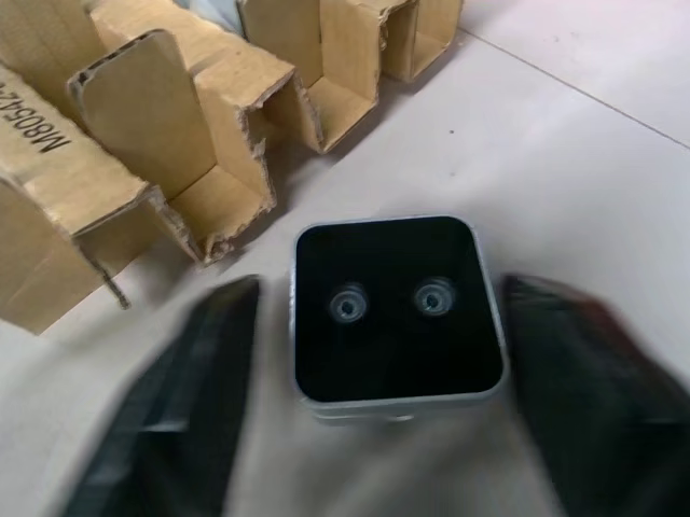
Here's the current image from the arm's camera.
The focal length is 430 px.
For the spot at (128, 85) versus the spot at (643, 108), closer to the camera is the spot at (128, 85).
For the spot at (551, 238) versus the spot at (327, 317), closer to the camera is the spot at (327, 317).
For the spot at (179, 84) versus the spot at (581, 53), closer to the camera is the spot at (179, 84).
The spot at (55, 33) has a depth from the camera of 12.1 cm.
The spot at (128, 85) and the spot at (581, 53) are 15.2 cm apart.
